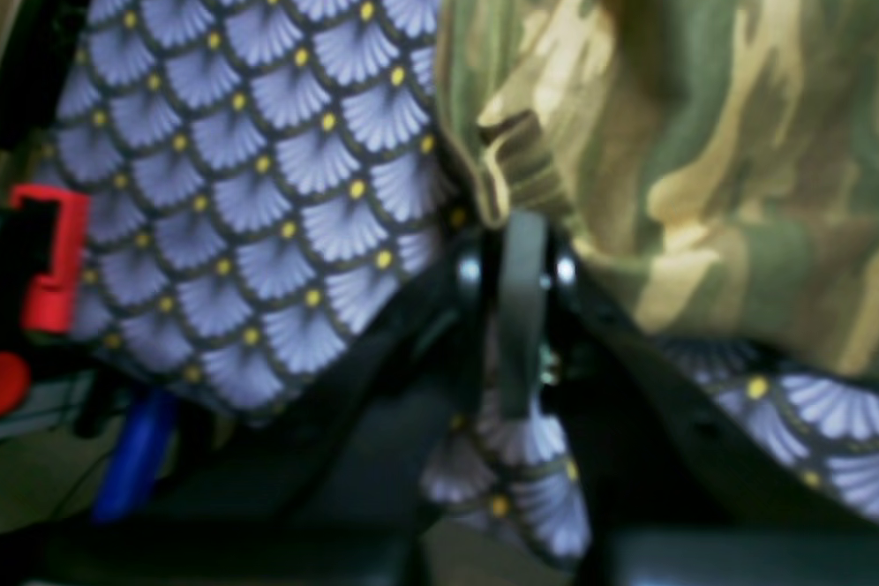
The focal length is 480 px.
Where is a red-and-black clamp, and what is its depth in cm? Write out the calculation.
Location: (1, 322)
Edge pixels: (7, 414), (9, 207)
Apparent size = sqrt((9 - 7)**2 + (414 - 207)**2) = 207 px
True size ~ 7.4 cm
Depth = focal length * true size / apparent size = 480 * 7.4 / 207 = 17.2 cm
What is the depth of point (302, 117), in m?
0.167
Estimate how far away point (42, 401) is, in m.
0.187
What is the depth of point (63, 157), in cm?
18.8
